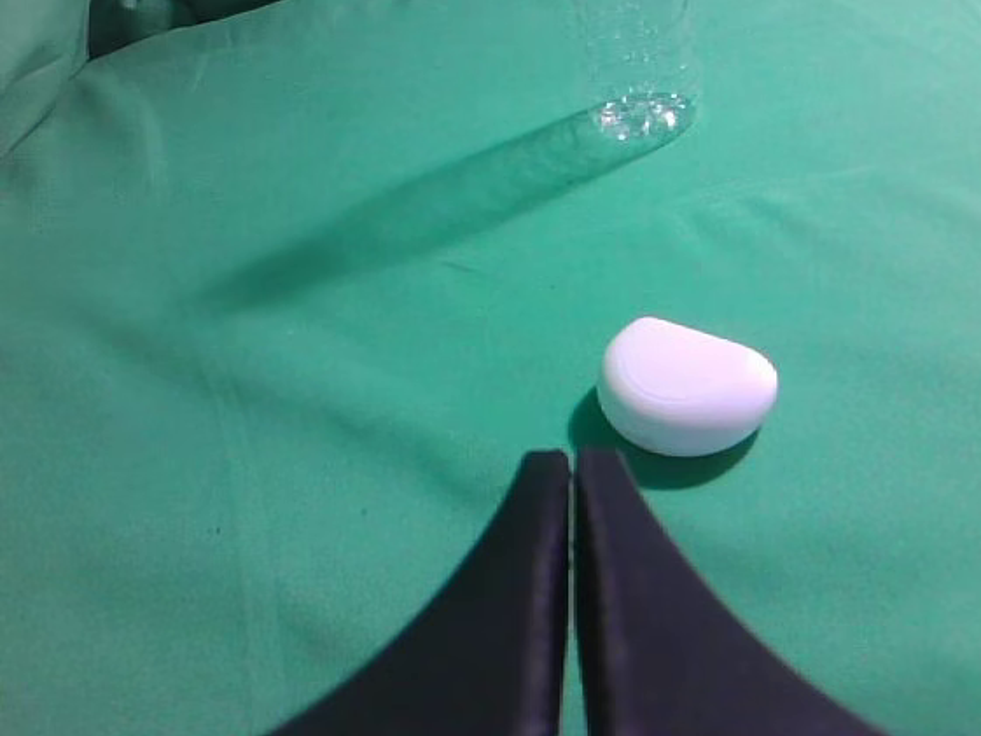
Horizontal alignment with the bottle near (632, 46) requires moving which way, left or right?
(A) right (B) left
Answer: (A)
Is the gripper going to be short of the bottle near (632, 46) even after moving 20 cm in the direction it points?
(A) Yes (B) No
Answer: (A)
